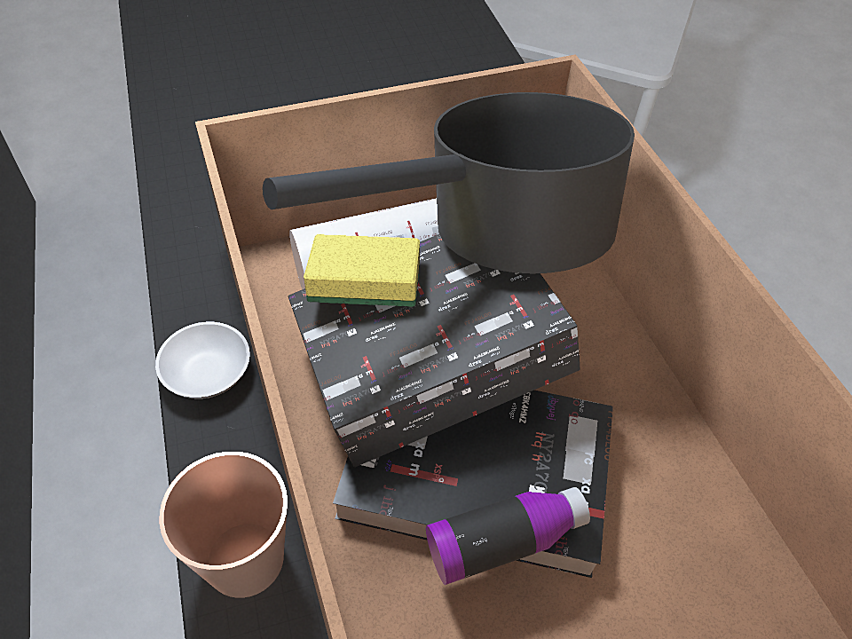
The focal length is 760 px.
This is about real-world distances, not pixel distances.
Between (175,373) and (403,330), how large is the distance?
0.240 metres

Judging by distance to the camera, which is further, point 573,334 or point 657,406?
point 657,406

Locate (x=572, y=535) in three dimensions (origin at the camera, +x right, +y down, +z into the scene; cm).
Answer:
(12.0, 17.6, 61.8)

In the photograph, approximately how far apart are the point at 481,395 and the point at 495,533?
0.120m

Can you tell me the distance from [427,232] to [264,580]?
1.203 feet

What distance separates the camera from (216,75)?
104.2cm

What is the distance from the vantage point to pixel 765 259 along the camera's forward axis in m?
1.814

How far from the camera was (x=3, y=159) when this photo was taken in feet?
5.414

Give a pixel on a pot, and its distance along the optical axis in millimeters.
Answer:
(500, 198), 603 millimeters

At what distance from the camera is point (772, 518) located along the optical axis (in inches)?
26.12

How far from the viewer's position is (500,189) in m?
0.599

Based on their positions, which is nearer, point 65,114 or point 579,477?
point 579,477

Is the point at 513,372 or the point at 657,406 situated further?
the point at 657,406

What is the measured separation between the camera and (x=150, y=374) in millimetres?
1547

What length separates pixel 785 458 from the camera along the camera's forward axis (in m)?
0.626

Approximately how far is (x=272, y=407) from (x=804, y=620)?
46.1cm

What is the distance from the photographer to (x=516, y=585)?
62.3 centimetres

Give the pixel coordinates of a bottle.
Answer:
(503, 532)

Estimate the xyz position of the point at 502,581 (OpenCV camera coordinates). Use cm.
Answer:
(6.3, 21.6, 62.5)
